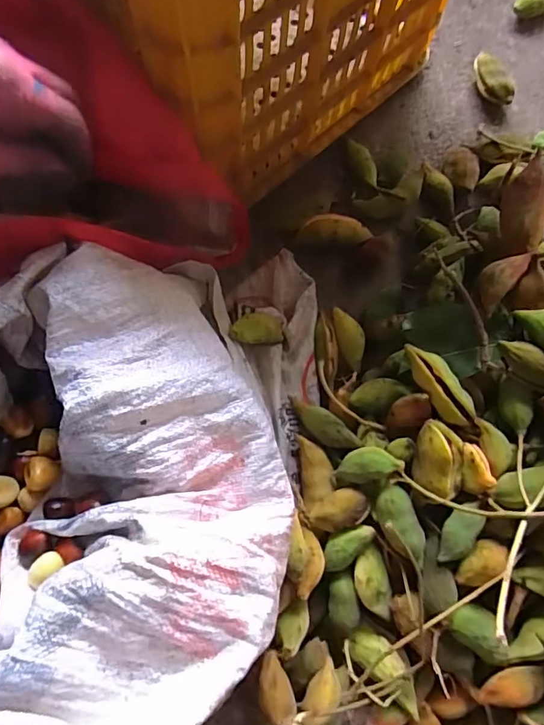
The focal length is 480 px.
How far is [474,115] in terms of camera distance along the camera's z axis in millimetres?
594

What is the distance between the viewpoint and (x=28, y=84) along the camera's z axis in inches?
10.09

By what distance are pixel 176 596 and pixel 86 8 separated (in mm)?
398

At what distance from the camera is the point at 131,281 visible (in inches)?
14.43

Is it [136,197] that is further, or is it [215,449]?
[136,197]

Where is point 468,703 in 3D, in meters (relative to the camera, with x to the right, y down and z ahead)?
(0.164, 0.284, 0.413)

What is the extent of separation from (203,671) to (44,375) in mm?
226

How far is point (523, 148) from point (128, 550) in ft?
1.856

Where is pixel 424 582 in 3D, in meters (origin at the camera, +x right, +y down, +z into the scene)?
(0.121, 0.174, 0.388)

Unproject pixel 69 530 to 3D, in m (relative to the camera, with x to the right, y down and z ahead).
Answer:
(-0.138, 0.114, 0.337)

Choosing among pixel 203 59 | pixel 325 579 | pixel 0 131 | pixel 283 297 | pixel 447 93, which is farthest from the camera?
pixel 447 93

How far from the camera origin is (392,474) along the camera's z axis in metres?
0.395

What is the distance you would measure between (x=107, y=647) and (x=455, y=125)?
25.32 inches

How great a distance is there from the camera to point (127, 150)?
38.1cm

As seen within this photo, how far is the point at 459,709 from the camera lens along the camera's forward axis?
0.414 metres

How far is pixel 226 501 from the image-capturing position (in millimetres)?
363

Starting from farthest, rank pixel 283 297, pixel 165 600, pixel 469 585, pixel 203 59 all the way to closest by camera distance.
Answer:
pixel 283 297
pixel 469 585
pixel 203 59
pixel 165 600

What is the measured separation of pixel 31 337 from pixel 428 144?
507 millimetres

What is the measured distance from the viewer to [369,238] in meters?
0.532

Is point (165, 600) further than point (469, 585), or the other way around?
point (469, 585)

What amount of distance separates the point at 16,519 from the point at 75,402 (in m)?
0.126

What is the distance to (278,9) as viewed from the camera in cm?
33.3

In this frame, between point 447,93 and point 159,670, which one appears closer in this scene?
point 159,670
